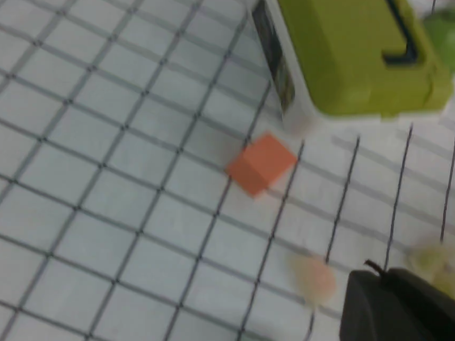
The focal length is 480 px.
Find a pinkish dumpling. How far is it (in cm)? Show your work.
Pixel: (314, 279)
Edge pixels: (298, 253), (328, 300)
Apparent size = sqrt((328 - 298)^2 + (300 - 253)^2) = 56 px
Real size ≈ 4.1 cm
Distance from the camera = focal length * real size / apparent size = 480 * 4.1 / 56 = 35.1 cm
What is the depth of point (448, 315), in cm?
9.4
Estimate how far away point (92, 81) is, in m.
0.387
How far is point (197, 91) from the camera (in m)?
0.412
